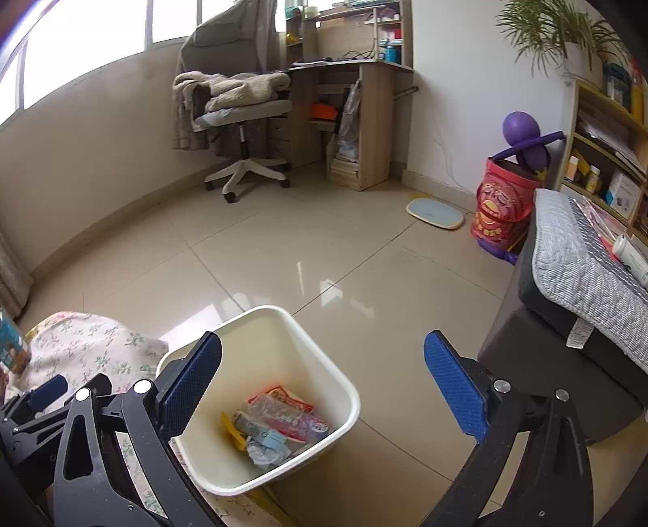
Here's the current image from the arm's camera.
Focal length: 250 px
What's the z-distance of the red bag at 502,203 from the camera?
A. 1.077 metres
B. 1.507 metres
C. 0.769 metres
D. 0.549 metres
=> C. 0.769 metres
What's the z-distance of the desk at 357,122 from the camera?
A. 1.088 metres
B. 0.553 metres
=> A. 1.088 metres
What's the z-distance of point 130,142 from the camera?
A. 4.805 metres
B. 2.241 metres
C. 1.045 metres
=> C. 1.045 metres
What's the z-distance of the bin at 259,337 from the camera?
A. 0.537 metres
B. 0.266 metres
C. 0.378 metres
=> C. 0.378 metres
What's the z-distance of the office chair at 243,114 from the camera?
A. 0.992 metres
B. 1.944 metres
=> A. 0.992 metres
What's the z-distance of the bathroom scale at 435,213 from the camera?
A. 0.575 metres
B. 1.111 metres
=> B. 1.111 metres
